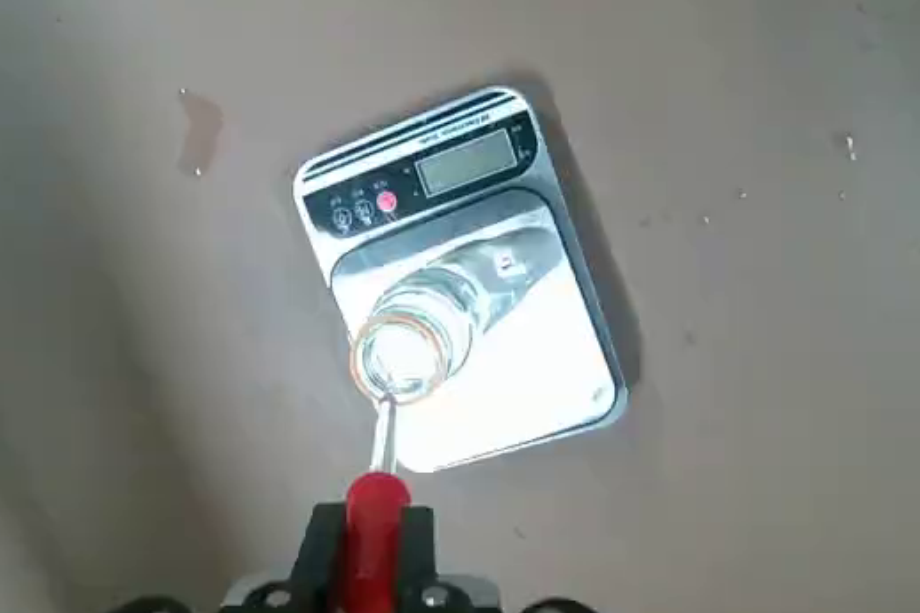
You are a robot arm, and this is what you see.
State the gripper-frame displacement from the fingertips to the balance at x=453, y=180. Answer in inches. A rough figure will do.
Right: 1 inch, up: 4 inches and forward: 10 inches
